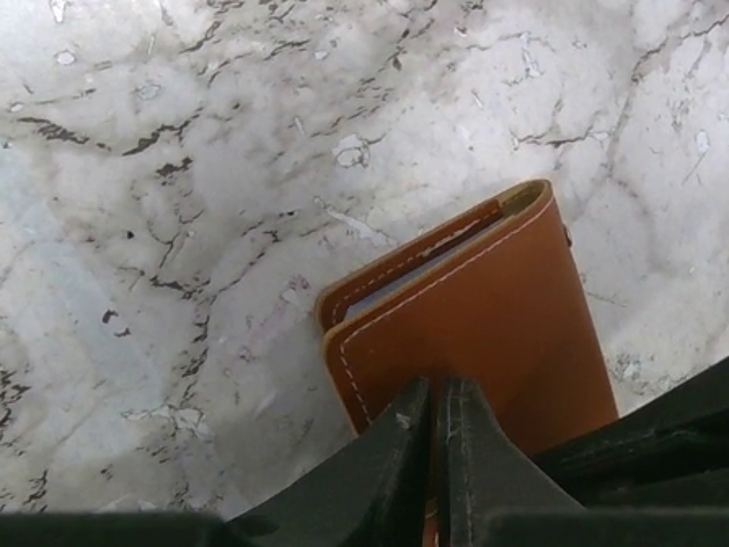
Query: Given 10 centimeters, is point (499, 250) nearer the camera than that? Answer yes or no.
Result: no
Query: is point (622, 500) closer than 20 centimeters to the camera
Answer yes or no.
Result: yes
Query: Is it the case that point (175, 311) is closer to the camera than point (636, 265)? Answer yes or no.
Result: yes
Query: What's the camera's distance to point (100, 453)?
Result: About 14.4 centimeters.
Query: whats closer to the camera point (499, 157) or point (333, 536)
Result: The nearer one is point (333, 536).
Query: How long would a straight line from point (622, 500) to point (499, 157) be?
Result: Straight line: 9.5 centimeters.
